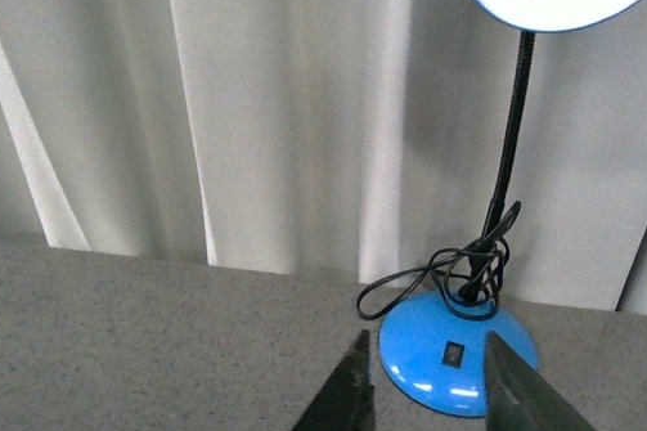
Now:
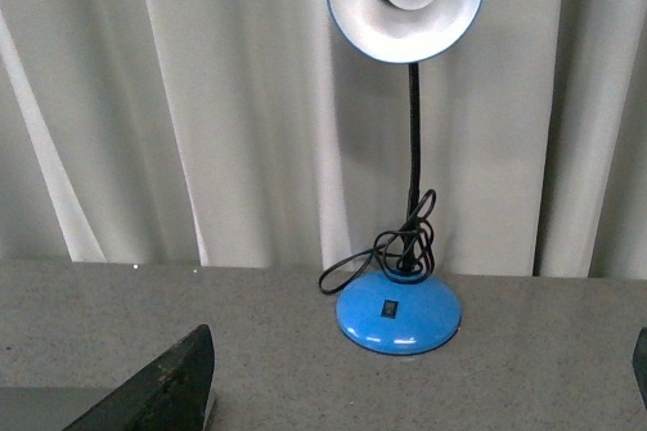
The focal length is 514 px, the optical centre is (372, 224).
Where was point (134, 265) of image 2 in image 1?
[125, 258]
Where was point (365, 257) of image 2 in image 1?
[417, 275]
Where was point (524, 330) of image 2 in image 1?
[617, 389]
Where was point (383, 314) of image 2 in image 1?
[445, 361]
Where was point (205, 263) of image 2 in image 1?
[213, 261]
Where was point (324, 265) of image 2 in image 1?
[361, 276]
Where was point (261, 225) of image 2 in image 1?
[287, 223]
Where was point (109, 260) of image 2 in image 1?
[94, 249]
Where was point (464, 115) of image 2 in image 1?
[574, 107]
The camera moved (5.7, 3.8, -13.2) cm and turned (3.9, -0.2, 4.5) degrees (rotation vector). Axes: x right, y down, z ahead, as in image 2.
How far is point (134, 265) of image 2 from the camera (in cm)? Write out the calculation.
In image 1: (125, 258)
Lens distortion: small
With the camera's turn undone = (125, 258) rotated by (-3.9, 0.2, -4.5) degrees = (130, 313)
Disparity in y = 313 − 265 = 48 px
Pixels from centre = 313 − 224 = 89 px
Depth = (focal length × move down − pixels from centre × move ahead) / disparity = (514 × 3.8 − 89 × (-13.2)) / 48 = (1953.2 − (-1174.8)) / 48 = 3128 / 48 = 65.2 cm
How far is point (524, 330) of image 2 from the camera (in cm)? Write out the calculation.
In image 1: (617, 389)
Lens distortion: small
With the camera's turn undone = (617, 389) rotated by (-3.9, 0.2, -4.5) degrees = (639, 408)
Disparity in x = 639 − 524 = 115 px
Pixels from centre = 639 − 372 = 267 px
Depth = (focal length × move right − pixels from centre × move ahead) / disparity = (514 × 5.7 − 267 × (-13.2)) / 115 = (2929.8 − (-3524.4)) / 115 = 6454.2 / 115 = 56.1 cm
